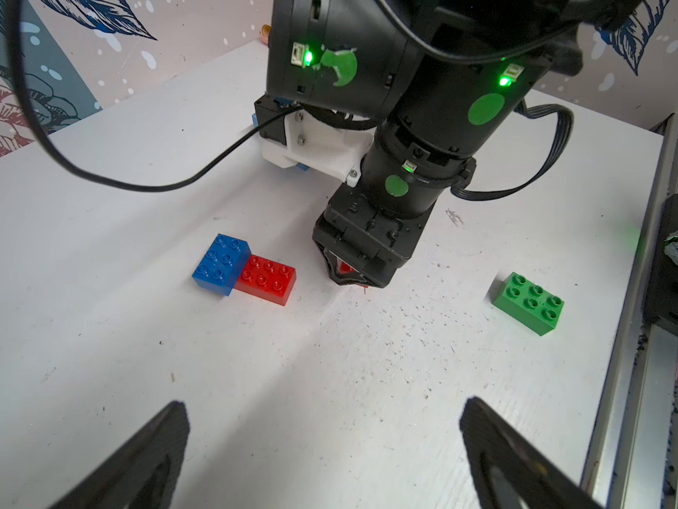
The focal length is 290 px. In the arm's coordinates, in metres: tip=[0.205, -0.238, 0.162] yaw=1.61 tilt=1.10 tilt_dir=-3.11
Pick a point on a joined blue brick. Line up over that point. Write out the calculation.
Joined blue brick: at (217, 272)
Going straight down, the gripper lands at: (319, 446)
Gap right in the picture ≈ -0.092 m
Gap up in the picture ≈ 0.122 m
Picture right, in the arm's axes = (cos(yaw), sin(yaw)) = (cos(1.61), sin(1.61)) = (-0.039, 0.999)
Picture up, in the arm's axes = (-sin(yaw), cos(yaw)) = (-0.999, -0.039)
Move = gap right * picture right + gap up * picture up = -0.092 * (-0.039, 0.999) + 0.122 * (-0.999, -0.039) = (-0.118, -0.097) m
Target = tip + move = (0.205, -0.238) + (-0.118, -0.097) = (0.087, -0.335) m
Distance to move = sqrt((-0.118)^2 + (-0.097)^2) = 0.153 m
Lined up already (within 0.02 m)? 0.153 >= 0.02, so no
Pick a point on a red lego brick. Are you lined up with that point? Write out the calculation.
Red lego brick: at (268, 278)
Going straight down, the gripper lands at: (319, 446)
Gap right in the picture ≈ -0.049 m
Gap up in the picture ≈ 0.126 m
Picture right, in the arm's axes = (cos(yaw), sin(yaw)) = (cos(1.61), sin(1.61)) = (-0.039, 0.999)
Picture up, in the arm's axes = (-sin(yaw), cos(yaw)) = (-0.999, -0.039)
Move = gap right * picture right + gap up * picture up = -0.049 * (-0.039, 0.999) + 0.126 * (-0.999, -0.039) = (-0.124, -0.054) m
Target = tip + move = (0.205, -0.238) + (-0.124, -0.054) = (0.081, -0.292) m
Distance to move = sqrt((-0.124)^2 + (-0.054)^2) = 0.135 m
Lined up (within 0.02 m)? 0.135 >= 0.02, so no
